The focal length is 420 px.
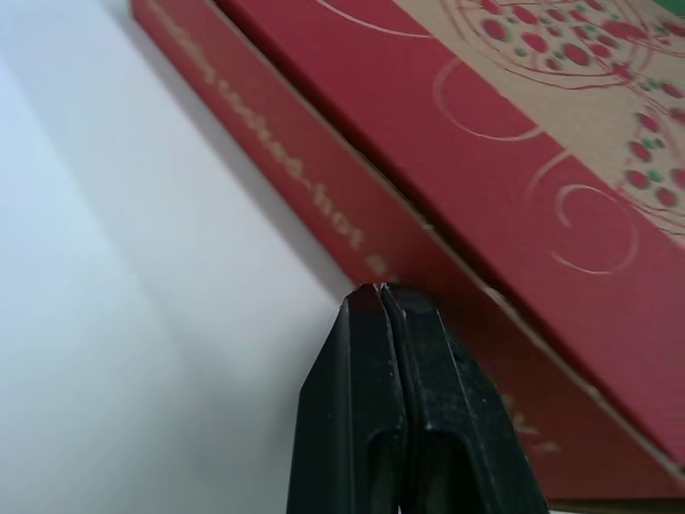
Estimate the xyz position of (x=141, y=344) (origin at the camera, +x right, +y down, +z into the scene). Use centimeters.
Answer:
(-5.1, 2.1, 10.4)

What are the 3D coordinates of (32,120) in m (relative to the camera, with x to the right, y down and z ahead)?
(-0.100, -0.045, 0.132)

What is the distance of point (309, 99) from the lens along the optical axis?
94 millimetres

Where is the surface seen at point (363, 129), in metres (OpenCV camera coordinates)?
(0.003, -0.027, 0.086)

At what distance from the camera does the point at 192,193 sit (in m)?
0.129

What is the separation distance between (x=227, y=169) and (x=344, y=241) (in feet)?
0.172

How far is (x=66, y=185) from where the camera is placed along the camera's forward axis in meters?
0.123

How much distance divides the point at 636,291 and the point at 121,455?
112 mm

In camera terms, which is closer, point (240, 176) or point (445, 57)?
point (445, 57)

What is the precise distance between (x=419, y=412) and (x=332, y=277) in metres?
0.068

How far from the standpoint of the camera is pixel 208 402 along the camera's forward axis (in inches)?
3.98

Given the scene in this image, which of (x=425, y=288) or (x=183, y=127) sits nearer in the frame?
(x=425, y=288)

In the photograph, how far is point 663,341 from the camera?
0.248 ft

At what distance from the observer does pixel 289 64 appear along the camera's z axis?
94mm

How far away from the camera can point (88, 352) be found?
10.2 cm

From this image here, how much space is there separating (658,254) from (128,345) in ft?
0.395

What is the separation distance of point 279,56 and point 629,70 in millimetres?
113

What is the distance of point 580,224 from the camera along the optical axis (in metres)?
0.085

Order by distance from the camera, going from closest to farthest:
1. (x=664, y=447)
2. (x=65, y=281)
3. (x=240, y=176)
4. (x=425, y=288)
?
1. (x=664, y=447)
2. (x=425, y=288)
3. (x=65, y=281)
4. (x=240, y=176)

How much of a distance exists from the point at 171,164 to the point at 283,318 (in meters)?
0.063

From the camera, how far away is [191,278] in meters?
0.115

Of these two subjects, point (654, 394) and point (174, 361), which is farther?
point (174, 361)

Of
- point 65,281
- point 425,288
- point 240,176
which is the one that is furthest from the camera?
point 240,176
